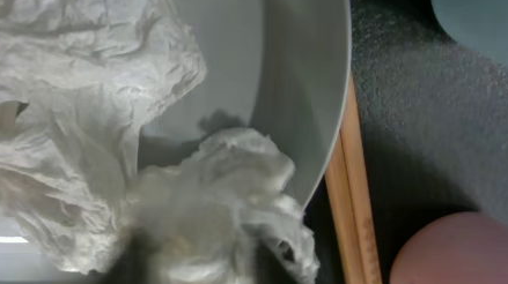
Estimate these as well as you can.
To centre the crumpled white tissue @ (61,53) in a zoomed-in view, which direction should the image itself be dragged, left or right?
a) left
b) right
b) right
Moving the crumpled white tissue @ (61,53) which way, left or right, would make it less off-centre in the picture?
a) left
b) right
b) right
